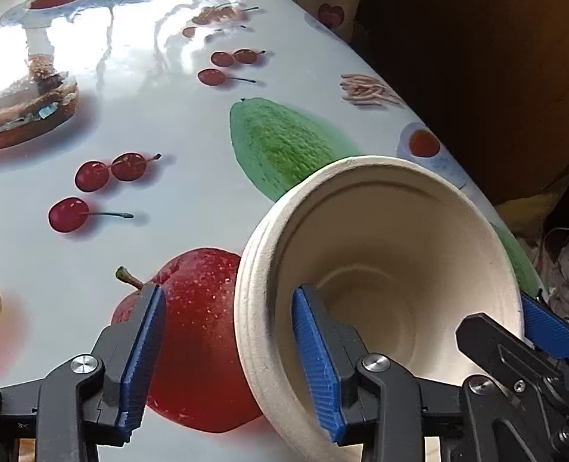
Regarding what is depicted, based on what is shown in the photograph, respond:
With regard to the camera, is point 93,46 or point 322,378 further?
point 93,46

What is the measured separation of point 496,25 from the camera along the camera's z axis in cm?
67.0

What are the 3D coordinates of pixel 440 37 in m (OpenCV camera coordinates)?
(0.421, -0.478, 0.785)

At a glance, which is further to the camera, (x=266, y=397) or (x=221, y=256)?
(x=221, y=256)

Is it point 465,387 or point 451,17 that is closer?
point 465,387

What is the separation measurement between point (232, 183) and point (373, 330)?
109 millimetres

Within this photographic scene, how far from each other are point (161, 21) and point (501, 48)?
32.08 inches

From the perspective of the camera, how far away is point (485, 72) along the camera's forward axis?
0.748 metres

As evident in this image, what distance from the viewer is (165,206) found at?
0.583 feet

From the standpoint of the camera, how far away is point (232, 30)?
0.885 feet

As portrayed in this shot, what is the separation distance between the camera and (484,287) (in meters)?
0.157

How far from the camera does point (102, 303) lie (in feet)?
0.471

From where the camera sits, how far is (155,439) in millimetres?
126

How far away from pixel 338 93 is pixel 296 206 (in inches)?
6.99

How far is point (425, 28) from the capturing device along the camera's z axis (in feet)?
2.617

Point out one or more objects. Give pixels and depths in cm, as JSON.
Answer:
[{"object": "fruit-print table", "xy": [86, 171], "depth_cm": 16.7}, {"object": "beige paper bowl", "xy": [395, 254], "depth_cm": 17.3}]

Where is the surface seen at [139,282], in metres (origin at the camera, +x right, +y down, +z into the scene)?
(-0.065, 0.024, 0.155)

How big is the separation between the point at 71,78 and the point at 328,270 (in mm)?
194
